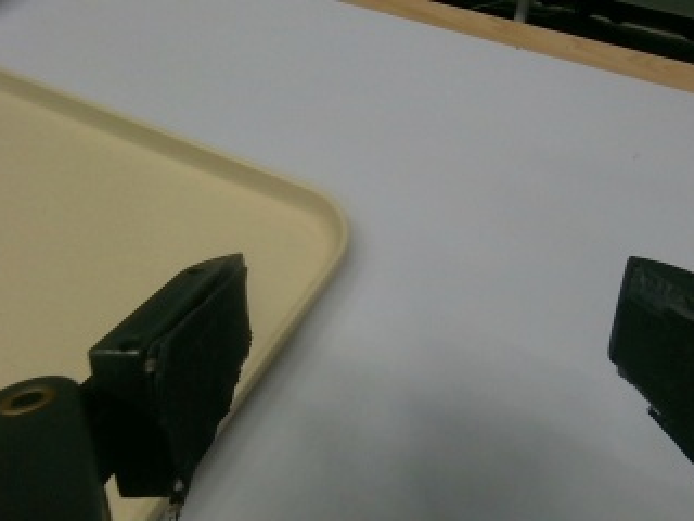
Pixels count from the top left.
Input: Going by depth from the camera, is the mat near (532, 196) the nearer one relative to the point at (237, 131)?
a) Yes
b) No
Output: a
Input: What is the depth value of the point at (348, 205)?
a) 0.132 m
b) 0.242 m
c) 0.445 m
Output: b
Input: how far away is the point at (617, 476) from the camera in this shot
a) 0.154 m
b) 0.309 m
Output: a
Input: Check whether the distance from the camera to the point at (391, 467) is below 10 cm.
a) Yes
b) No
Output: b
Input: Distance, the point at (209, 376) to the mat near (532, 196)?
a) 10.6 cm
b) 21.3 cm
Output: b
